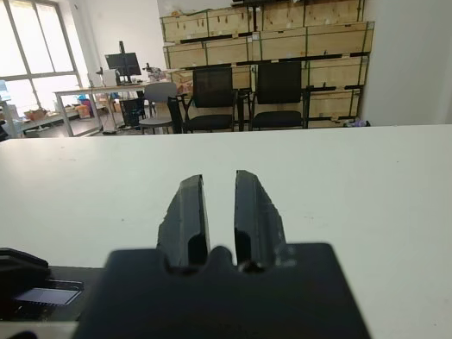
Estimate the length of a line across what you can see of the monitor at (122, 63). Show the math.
Real span ≈ 26.1 cm
Edges: (122, 54), (124, 75)
Span in pixels = √((124 - 122)² + (75 - 54)²) = 21 px
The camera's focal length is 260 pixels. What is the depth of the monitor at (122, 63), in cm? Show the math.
Depth = focal length · real span / span in pixels = 260 · 26.1 / 21 = 323.1 cm
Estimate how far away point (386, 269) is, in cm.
21.1
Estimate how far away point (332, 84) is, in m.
2.38
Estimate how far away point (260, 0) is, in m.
2.36
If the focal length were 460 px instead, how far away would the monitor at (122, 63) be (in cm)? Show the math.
Depth = focal length · real span / span in pixels = 460 · 26.1 / 21 = 571.7 cm
